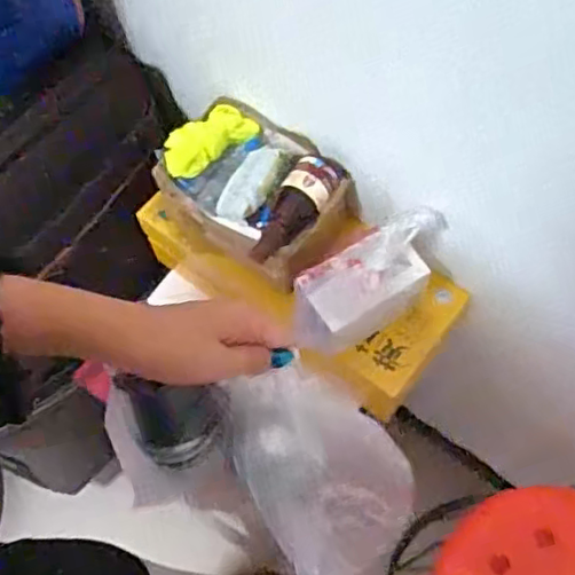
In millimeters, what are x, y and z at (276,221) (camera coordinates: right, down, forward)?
(-10, -66, 726)

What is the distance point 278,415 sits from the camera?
44.2cm

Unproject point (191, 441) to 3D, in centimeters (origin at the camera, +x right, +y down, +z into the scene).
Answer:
(-6.2, 10.2, 47.2)

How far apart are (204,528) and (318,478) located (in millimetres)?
746

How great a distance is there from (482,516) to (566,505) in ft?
0.327

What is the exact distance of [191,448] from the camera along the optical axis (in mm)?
475

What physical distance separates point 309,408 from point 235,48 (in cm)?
57.7

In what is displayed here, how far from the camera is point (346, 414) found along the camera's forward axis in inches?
17.14

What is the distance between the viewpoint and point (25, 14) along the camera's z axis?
716 mm

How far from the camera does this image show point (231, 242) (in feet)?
2.679

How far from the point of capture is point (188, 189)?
0.774m

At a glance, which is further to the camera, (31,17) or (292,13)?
(292,13)

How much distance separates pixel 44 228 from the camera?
820 mm

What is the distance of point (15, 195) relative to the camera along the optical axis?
2.623 feet

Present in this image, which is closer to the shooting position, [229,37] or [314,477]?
[314,477]

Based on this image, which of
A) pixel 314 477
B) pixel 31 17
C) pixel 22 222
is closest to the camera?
pixel 314 477

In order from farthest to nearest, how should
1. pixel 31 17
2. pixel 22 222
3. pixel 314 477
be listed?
1. pixel 22 222
2. pixel 31 17
3. pixel 314 477

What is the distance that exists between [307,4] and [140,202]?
0.300 m

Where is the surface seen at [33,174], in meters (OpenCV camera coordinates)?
(-0.275, -0.122, 0.801)

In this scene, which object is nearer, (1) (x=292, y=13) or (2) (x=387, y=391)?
(2) (x=387, y=391)

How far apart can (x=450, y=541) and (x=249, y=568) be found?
40.1 cm

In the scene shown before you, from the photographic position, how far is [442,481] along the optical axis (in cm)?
118.2

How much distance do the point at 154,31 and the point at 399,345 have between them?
0.461 m
